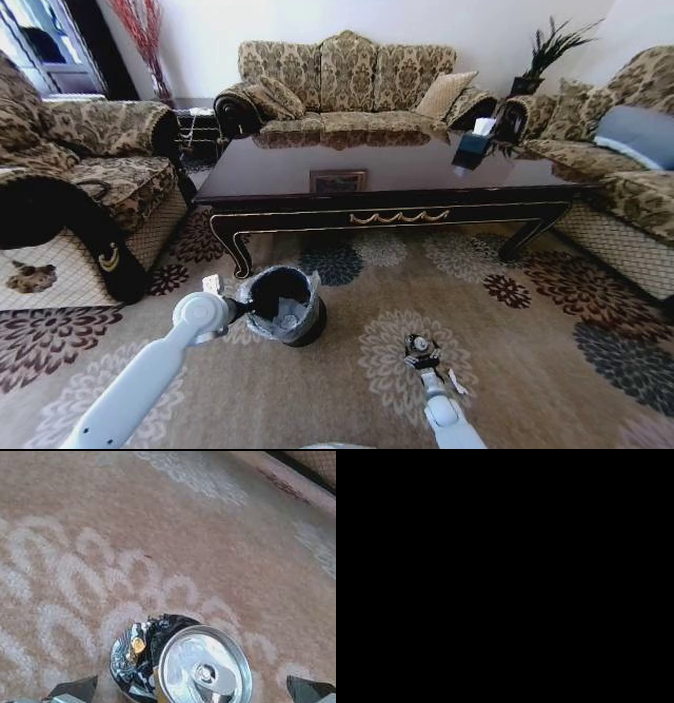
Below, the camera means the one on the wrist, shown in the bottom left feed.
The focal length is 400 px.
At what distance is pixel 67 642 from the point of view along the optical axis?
235mm

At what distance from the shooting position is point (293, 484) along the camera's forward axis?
4.407 feet

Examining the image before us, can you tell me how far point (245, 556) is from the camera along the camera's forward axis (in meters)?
0.516

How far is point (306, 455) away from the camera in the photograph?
68.21 inches

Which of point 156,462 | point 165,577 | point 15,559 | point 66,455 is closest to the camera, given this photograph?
point 15,559

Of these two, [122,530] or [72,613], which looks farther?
[122,530]

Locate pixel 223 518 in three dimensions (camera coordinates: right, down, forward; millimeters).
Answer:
(84, -88, 606)

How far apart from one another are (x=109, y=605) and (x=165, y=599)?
6.0cm

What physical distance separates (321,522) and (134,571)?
0.828 metres

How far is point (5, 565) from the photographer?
0.262m

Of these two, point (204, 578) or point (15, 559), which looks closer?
point (15, 559)

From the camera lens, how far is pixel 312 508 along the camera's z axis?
1.161 m

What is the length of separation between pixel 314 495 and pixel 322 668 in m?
1.169

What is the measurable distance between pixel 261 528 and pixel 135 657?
50.6 centimetres

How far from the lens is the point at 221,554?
479 millimetres

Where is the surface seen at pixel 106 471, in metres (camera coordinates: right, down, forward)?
(-0.076, -0.131, 0.504)

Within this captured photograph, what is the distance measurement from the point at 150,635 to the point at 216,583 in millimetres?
201

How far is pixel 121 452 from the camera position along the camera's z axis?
60.0 centimetres

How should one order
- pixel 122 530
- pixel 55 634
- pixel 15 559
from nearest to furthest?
pixel 55 634 → pixel 15 559 → pixel 122 530

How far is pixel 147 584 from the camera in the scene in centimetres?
33.4

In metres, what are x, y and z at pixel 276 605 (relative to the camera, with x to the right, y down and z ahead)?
(0.119, 0.031, 0.441)

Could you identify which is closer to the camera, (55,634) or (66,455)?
(55,634)

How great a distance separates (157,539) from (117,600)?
0.139m
